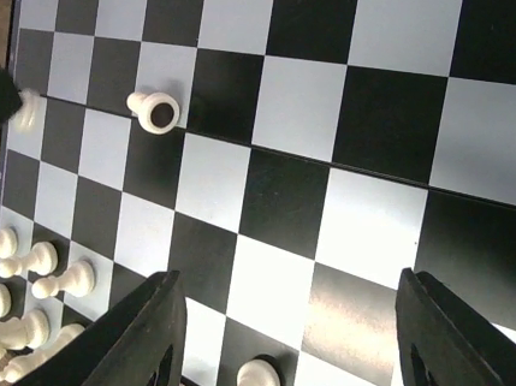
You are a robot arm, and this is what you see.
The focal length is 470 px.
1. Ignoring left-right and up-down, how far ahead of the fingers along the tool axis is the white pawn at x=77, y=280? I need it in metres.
~0.088 metres
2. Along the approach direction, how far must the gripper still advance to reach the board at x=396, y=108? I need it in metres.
~0.059 metres
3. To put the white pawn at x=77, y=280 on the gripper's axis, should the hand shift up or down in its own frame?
down
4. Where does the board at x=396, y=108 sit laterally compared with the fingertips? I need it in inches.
1.2 inches to the right
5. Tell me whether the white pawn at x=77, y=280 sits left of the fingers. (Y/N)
Y
